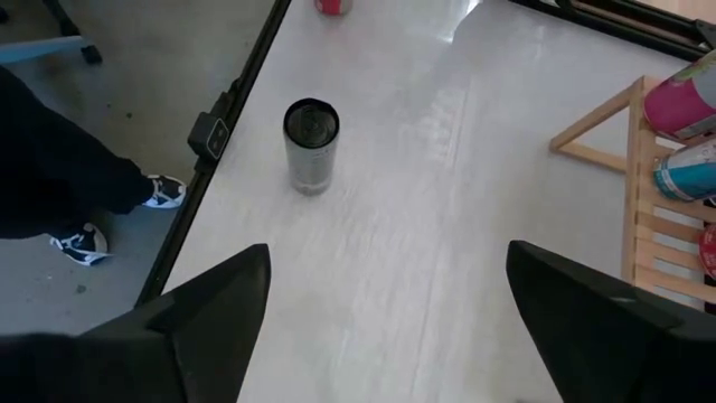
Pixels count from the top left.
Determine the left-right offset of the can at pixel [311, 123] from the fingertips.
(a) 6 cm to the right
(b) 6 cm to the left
b
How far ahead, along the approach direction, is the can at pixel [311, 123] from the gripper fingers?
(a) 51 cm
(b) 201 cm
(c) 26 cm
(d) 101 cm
c
